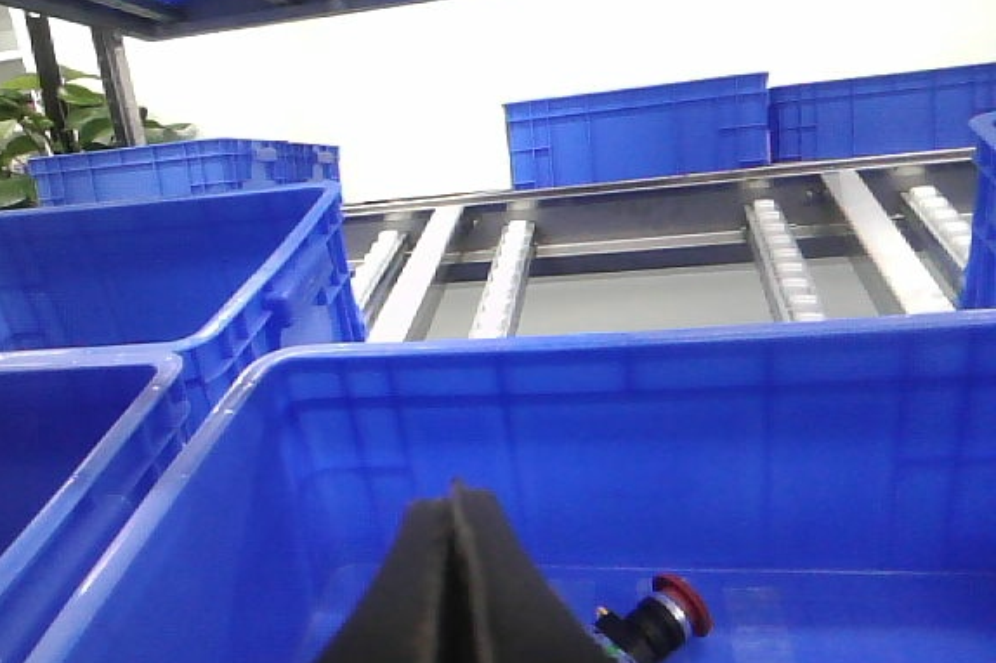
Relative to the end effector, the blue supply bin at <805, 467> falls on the right.
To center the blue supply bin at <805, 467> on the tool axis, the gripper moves 0.20m to the right and 0.17m down.
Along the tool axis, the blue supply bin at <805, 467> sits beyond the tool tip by 0.31m.
